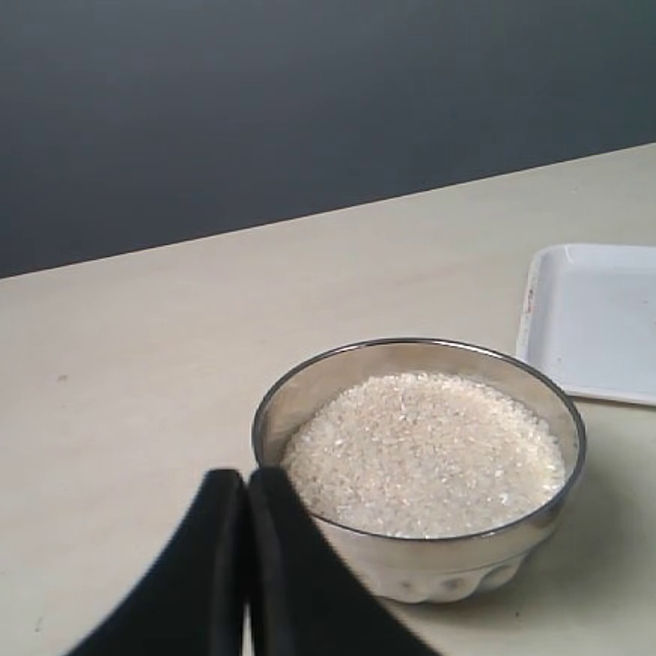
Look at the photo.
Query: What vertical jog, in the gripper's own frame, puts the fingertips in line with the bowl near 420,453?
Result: down 11.6 cm
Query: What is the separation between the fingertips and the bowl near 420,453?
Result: 26.6 cm
